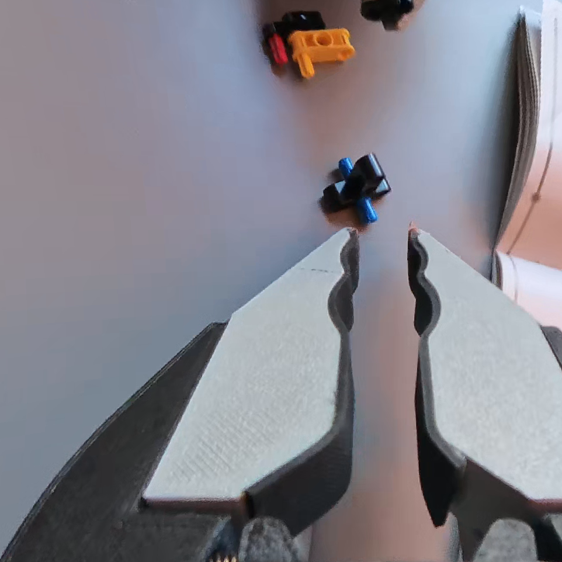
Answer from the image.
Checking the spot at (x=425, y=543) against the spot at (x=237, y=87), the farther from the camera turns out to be the spot at (x=237, y=87).
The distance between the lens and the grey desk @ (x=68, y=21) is 17 centimeters.
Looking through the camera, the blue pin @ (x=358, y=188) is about 15 centimeters away.
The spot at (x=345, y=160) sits 16 centimeters from the camera.
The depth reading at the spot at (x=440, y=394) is 8 centimeters.
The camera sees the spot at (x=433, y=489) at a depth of 7 centimeters.
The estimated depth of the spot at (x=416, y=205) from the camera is 17 centimeters.
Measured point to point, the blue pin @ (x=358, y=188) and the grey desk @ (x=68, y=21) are 11 centimeters apart.
